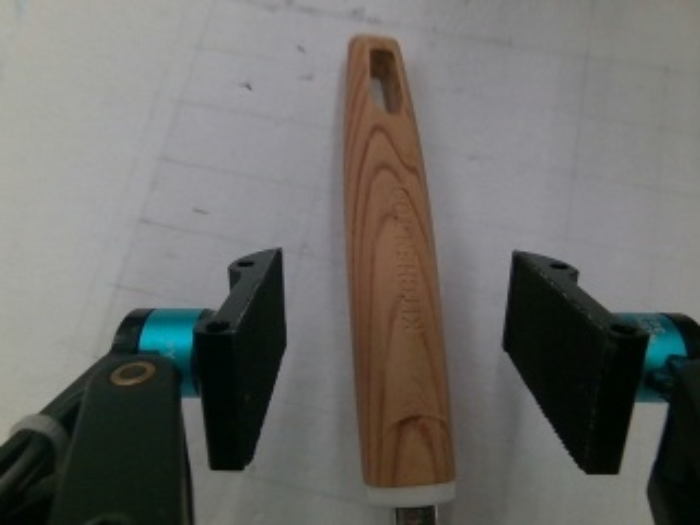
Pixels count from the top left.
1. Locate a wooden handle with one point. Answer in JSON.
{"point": [394, 263]}
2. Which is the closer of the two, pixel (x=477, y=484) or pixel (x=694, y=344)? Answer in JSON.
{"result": "pixel (x=694, y=344)"}
